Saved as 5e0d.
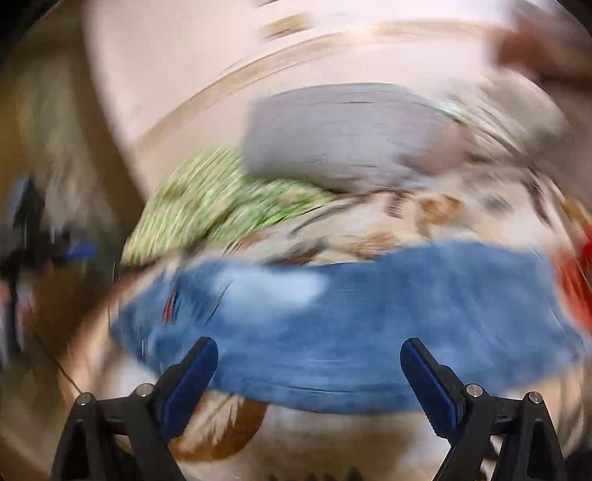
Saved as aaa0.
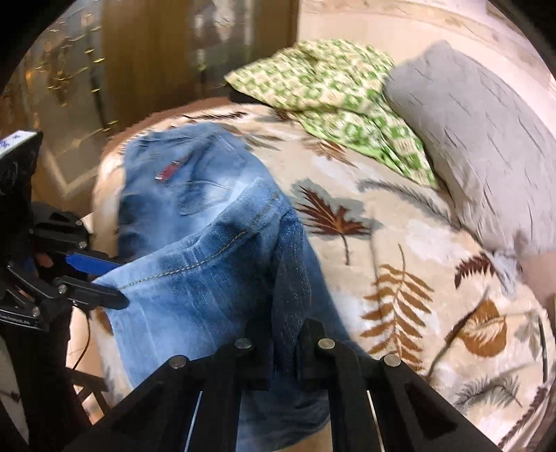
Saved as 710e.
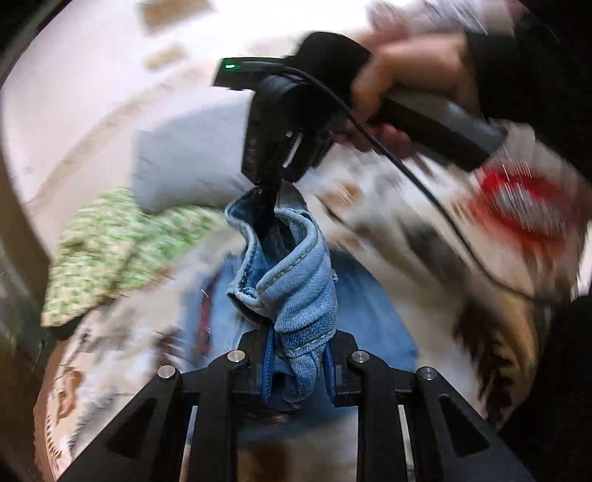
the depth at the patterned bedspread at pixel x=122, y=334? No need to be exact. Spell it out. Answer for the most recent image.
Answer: Thirty-three centimetres.
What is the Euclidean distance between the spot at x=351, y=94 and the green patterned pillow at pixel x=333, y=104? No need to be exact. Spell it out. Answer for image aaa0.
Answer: Five centimetres.
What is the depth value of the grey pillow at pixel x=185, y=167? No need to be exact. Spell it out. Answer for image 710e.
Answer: Fifty-four centimetres.
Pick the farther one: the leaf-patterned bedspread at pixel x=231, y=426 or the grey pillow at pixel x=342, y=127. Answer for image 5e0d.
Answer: The grey pillow.
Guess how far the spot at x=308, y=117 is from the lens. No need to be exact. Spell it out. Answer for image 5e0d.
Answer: Sixty-nine centimetres.
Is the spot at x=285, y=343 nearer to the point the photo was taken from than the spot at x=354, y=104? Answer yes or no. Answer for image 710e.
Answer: Yes.
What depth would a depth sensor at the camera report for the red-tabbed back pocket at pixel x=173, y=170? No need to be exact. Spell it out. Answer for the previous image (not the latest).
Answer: Twenty-five centimetres.
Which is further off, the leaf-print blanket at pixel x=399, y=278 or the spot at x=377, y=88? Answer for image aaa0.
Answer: The spot at x=377, y=88.
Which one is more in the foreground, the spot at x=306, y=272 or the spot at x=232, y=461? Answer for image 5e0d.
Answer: The spot at x=232, y=461.
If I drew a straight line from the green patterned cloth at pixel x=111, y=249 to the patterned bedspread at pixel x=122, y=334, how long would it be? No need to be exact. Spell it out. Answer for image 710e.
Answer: Twenty-four centimetres.
